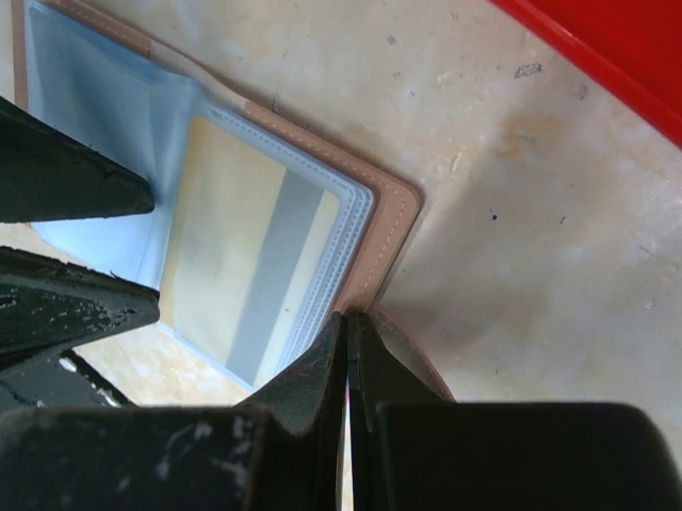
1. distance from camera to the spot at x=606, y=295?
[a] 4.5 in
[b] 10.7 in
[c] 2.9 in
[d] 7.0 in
a
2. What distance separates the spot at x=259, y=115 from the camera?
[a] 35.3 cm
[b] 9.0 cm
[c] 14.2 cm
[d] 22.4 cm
c
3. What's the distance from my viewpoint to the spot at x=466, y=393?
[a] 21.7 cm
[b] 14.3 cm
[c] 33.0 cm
b
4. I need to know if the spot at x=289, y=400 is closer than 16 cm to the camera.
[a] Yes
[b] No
a
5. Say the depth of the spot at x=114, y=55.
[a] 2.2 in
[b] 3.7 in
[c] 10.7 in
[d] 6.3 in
d
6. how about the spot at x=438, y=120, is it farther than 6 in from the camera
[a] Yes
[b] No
b
